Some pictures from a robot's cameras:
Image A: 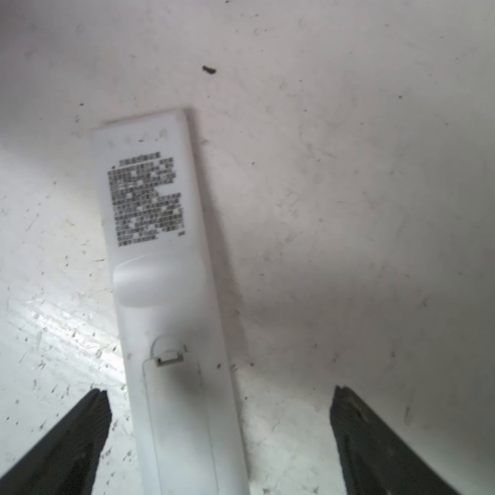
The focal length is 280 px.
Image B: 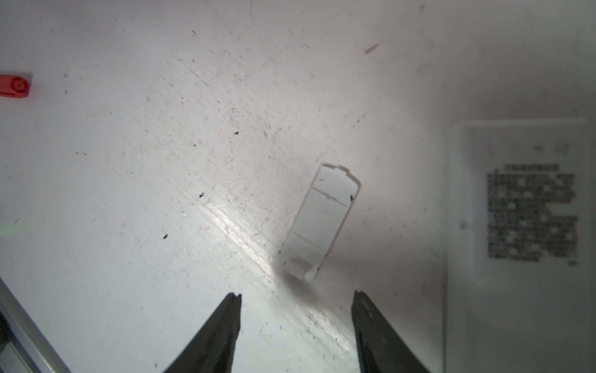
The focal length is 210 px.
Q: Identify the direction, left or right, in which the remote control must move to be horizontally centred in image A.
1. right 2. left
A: 1. right
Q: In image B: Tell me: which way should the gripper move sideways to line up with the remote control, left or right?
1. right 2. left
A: 1. right
